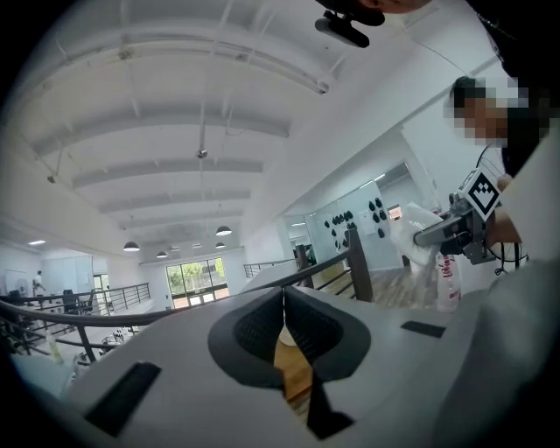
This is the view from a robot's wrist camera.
How much is the distance from the white beamed ceiling @ (175, 132) to point (296, 137)? Answer: Just about 2.32 m.
Judge whether point (159, 206) lies more than 8.1 m away from the camera. Answer: no
Say whether the white beamed ceiling @ (175, 132) sits closer to the lens than point (187, 225) does. Answer: yes
Let me know whether point (324, 236) is farther from the camera than 3 m. Answer: yes
